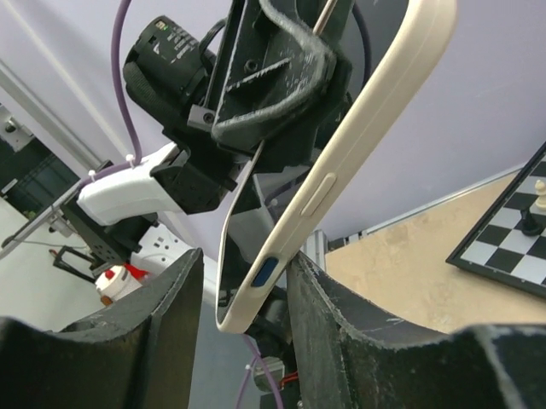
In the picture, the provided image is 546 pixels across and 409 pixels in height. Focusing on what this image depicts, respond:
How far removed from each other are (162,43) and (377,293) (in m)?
0.52

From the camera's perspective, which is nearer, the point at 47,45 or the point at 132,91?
the point at 132,91

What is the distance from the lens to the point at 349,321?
0.08 m

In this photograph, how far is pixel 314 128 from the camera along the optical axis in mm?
133

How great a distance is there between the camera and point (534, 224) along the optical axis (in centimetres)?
52.1

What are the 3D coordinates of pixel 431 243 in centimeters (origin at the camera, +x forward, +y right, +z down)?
(64.0, 26.5, 6.5)

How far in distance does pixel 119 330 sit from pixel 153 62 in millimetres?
227

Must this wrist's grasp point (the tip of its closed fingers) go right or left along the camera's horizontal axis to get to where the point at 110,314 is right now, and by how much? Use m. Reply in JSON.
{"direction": "left", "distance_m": 0.023}

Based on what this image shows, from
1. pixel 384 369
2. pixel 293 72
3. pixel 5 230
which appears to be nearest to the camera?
pixel 384 369

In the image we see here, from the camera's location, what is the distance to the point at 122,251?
1.604ft

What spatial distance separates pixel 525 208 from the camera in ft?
1.84

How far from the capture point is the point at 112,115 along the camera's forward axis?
76.2 cm

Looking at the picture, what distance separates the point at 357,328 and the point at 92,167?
786mm

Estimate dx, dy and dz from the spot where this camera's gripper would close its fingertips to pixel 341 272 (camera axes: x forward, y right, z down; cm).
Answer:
(56.5, 14.2, 10.0)

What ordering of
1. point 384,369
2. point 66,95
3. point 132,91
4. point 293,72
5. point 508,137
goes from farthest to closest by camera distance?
point 66,95 → point 508,137 → point 132,91 → point 293,72 → point 384,369

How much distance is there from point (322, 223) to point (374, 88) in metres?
0.73

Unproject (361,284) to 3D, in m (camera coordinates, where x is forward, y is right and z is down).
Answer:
(0.662, 0.154, 0.140)

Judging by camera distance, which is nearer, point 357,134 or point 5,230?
point 357,134

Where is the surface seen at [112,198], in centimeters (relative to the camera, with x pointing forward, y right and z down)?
(41.7, -18.7, -0.6)

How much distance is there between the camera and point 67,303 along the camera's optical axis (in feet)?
8.69

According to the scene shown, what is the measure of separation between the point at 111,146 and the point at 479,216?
727 mm

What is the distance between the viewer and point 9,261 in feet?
7.84

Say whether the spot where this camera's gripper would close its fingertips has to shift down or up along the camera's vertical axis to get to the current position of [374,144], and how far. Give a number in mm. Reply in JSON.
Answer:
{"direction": "up", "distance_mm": 44}

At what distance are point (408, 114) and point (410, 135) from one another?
4.2 cm

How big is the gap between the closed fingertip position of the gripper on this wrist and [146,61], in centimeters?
18.1

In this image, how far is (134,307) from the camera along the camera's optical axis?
8.3 cm
